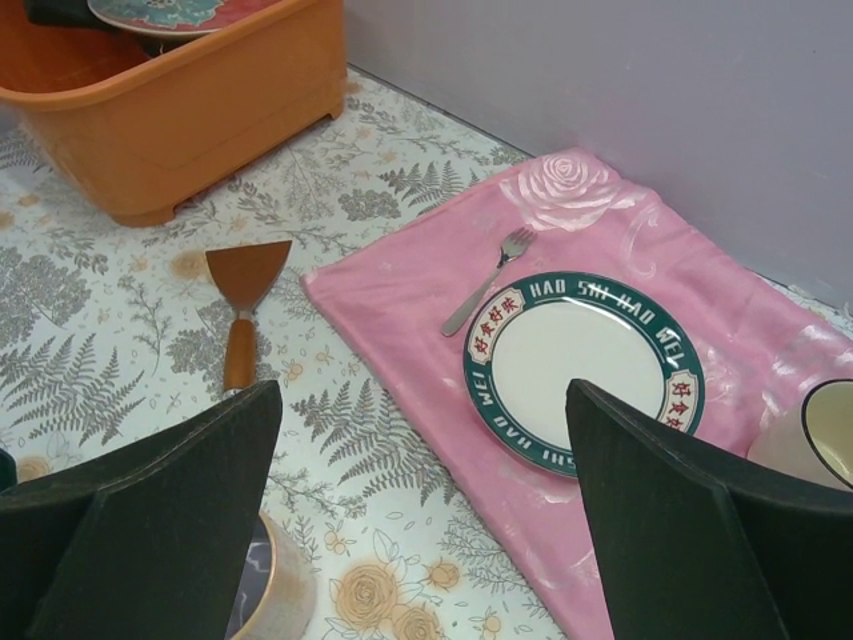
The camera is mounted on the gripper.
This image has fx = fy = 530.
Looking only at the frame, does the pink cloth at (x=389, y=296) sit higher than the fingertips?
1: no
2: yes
2: yes
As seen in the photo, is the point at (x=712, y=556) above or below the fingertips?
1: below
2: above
1: below
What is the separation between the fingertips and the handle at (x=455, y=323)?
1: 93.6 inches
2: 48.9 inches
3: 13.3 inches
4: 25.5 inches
3: 13.3 inches
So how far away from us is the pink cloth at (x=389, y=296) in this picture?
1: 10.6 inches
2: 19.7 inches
2: 19.7 inches
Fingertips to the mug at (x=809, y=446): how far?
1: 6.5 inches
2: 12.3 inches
2: 12.3 inches
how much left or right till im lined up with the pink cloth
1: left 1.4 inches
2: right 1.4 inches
1: left 1.4 inches
